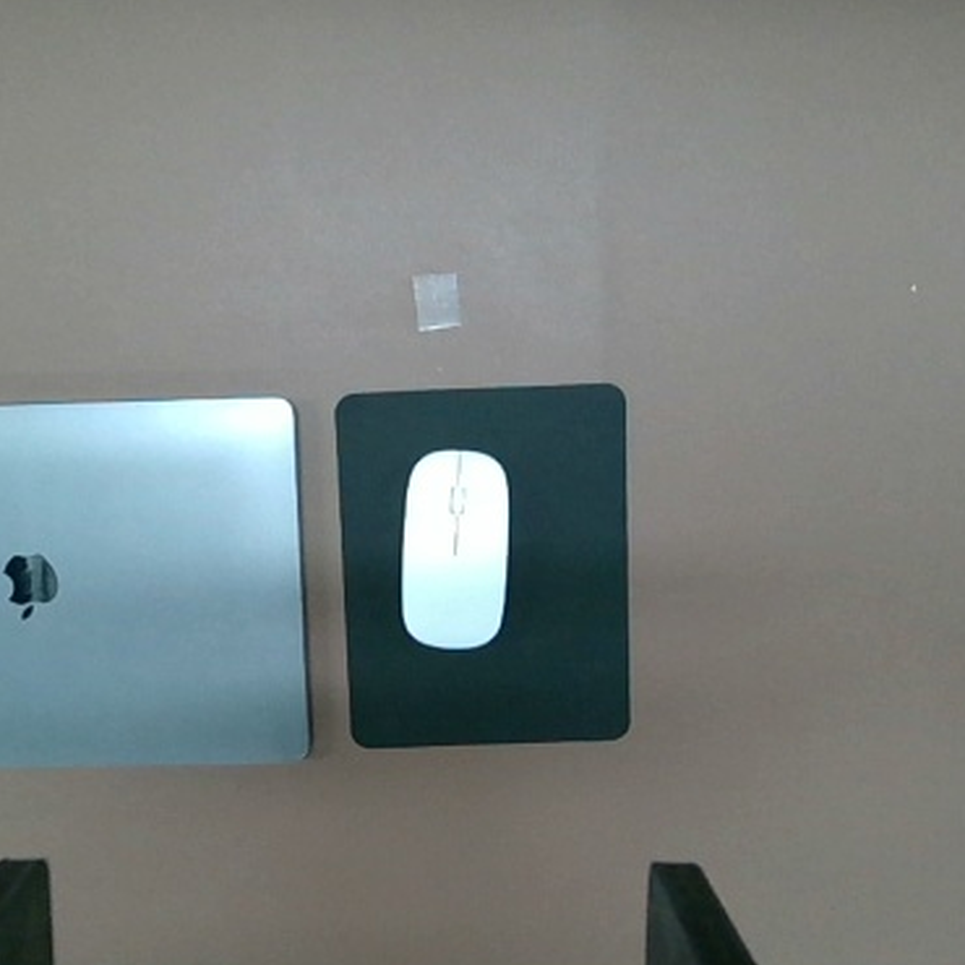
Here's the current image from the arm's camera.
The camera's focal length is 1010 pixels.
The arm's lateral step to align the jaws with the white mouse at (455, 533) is 3cm to the right.
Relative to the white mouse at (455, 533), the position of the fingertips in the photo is lower.
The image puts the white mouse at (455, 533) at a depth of 58cm.
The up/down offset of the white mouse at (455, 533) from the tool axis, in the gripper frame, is 1cm up.
